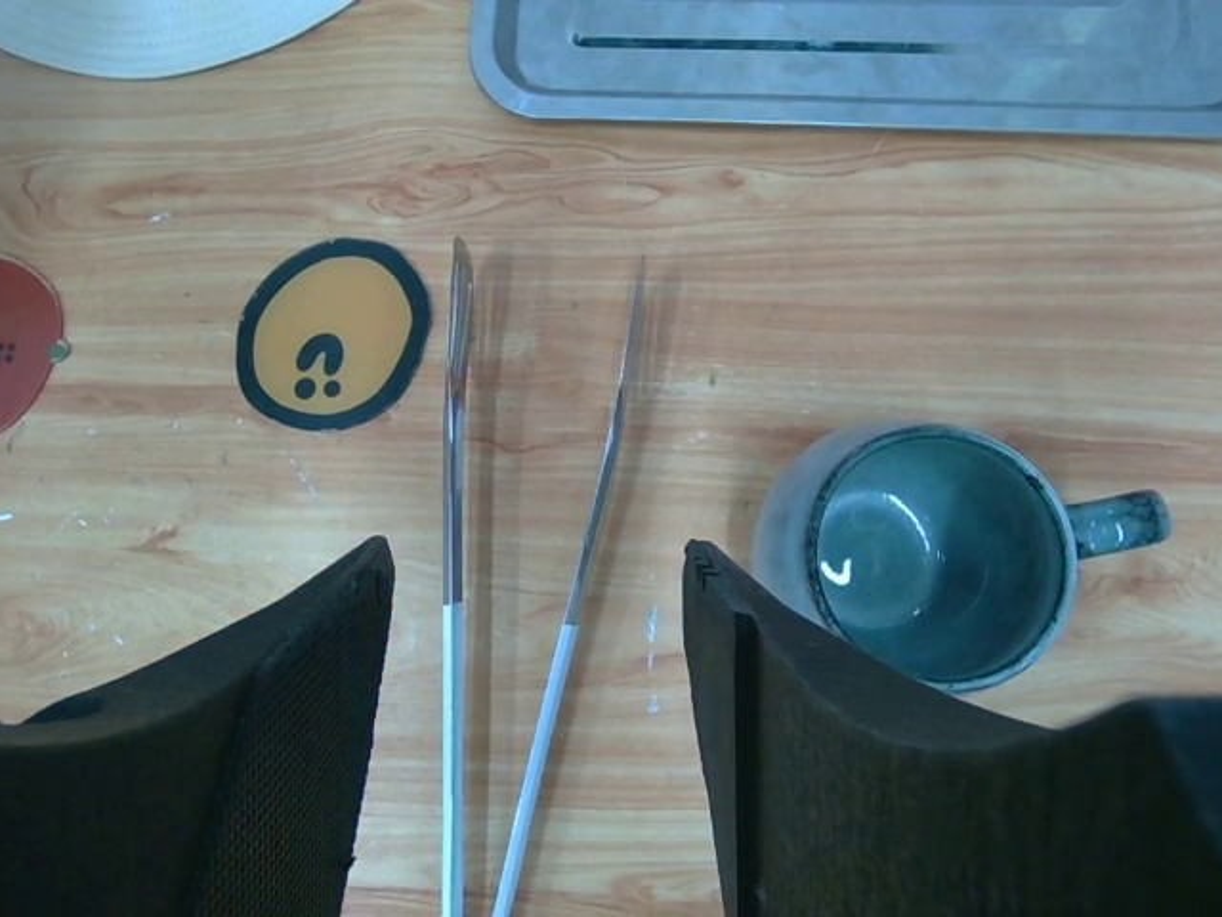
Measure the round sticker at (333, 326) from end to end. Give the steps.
True size ≈ 8.4 cm
Edges: (333, 241), (333, 428)
Size in the image = 428 - 241 = 187 px
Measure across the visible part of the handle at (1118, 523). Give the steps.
True size ≈ 3.0 cm
Edges: (1073, 533), (1170, 512)
Size in the image = √((1170 - 1073)² + (533 - 512)²) = 99 px
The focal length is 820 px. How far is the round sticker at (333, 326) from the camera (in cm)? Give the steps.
Depth = focal length × true size / size in the image = 820 × 8.4 / 187 = 36.8 cm
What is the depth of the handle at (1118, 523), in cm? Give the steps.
Depth = focal length × true size / size in the image = 820 × 3.0 / 99 = 24.8 cm
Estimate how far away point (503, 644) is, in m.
0.338
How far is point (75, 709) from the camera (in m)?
0.076
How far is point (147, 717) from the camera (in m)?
0.070
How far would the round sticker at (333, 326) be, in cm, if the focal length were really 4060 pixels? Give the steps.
Depth = focal length × true size / size in the image = 4060 × 8.4 / 187 = 182.4 cm
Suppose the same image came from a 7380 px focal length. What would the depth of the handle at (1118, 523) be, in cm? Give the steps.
Depth = focal length × true size / size in the image = 7380 × 3.0 / 99 = 223.6 cm
